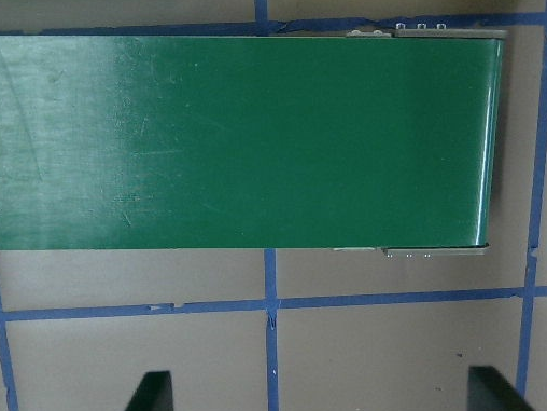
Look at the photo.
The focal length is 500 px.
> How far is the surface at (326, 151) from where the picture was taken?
356 mm
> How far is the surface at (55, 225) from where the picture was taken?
364 mm
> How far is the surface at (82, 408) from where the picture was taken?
480 mm
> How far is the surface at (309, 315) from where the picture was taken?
462 mm
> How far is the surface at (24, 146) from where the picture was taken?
353 mm
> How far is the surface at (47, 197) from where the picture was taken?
360 mm
